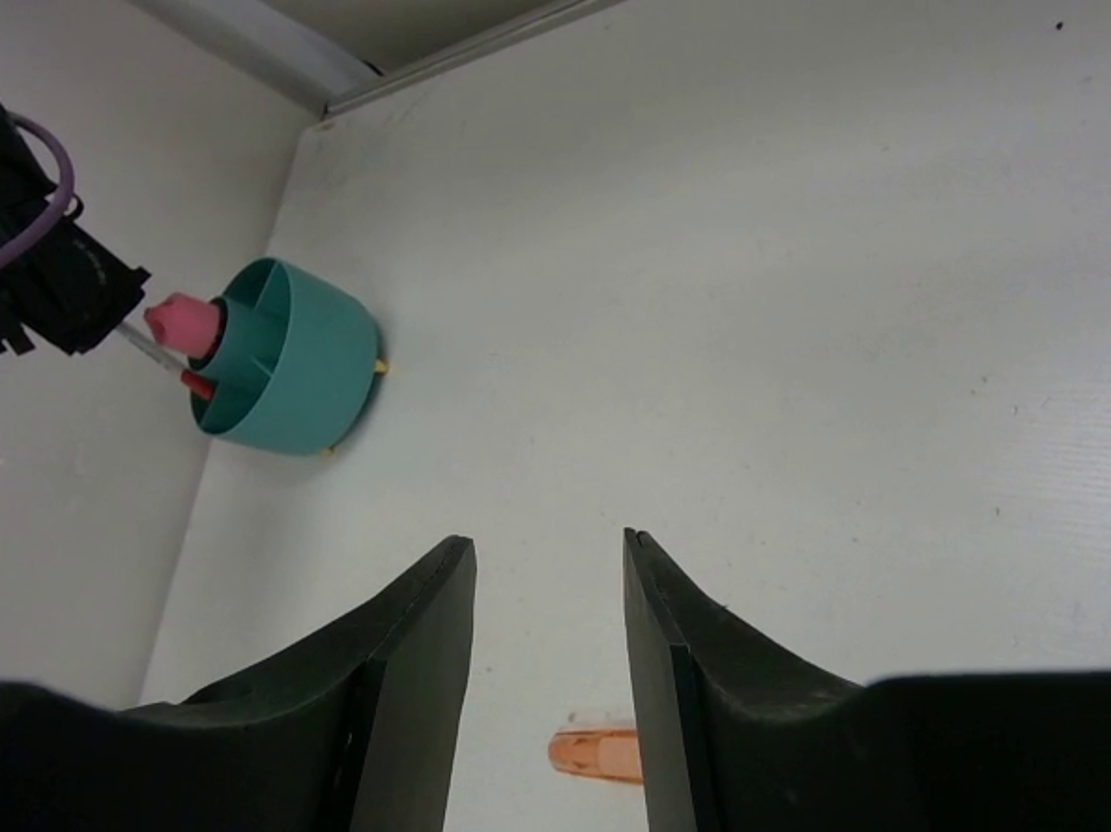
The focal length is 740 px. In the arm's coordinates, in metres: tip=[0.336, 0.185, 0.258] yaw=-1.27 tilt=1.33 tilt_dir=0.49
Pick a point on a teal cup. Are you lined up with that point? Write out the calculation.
Teal cup: pixel (309, 384)
Going straight down, the gripper lands at: (893, 657)
Error right in the image ≈ -0.354 m
Error up in the image ≈ 0.216 m
Image right, in the arm's axes = (cos(yaw), sin(yaw)) = (cos(-1.27), sin(-1.27)) = (0.296, -0.955)
Image up, in the arm's axes = (-sin(yaw), cos(yaw)) = (0.955, 0.296)
Move = error right · image right + error up · image up = -0.354 · (0.296, -0.955) + 0.216 · (0.955, 0.296) = (0.101, 0.402) m
Goal = tip + move = (0.336, 0.185) + (0.101, 0.402) = (0.437, 0.587) m
Length of the move = √(0.101² + 0.402²) = 0.414 m
Lined up (within 0.02 m)? 0.414 ≥ 0.02, so no
